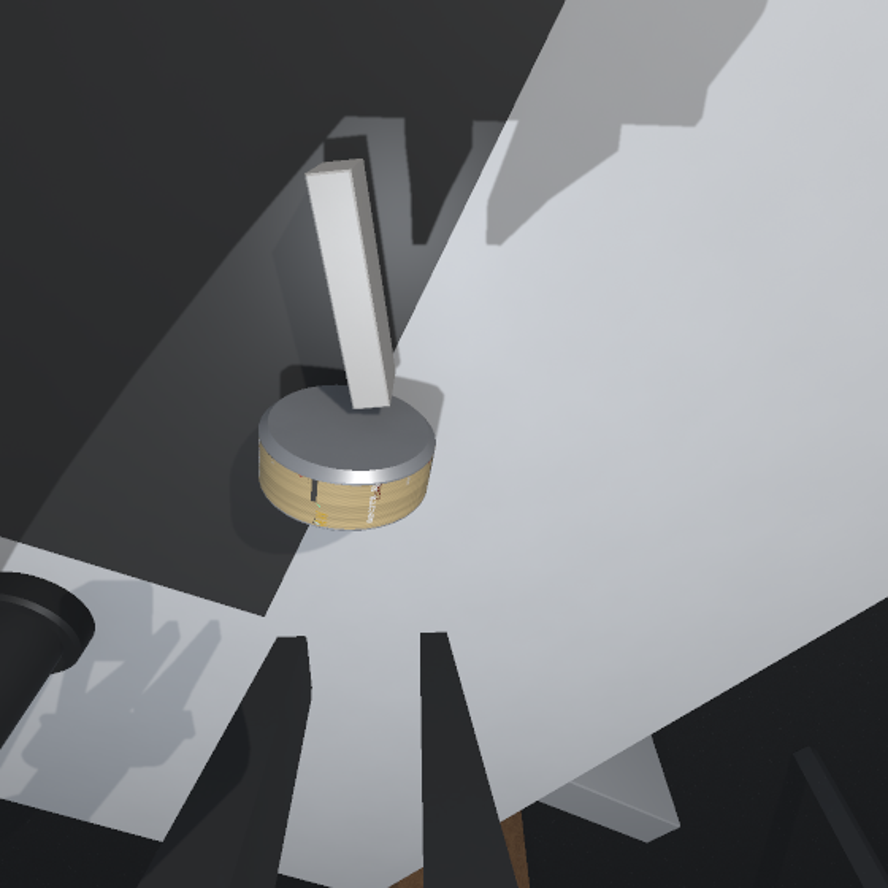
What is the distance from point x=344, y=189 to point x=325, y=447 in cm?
11
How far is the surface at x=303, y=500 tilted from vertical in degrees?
71
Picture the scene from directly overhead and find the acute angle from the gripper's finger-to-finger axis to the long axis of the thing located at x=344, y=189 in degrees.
84
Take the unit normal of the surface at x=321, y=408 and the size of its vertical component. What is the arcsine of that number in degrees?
0
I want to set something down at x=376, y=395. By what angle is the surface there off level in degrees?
0
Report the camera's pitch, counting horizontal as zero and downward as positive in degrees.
57
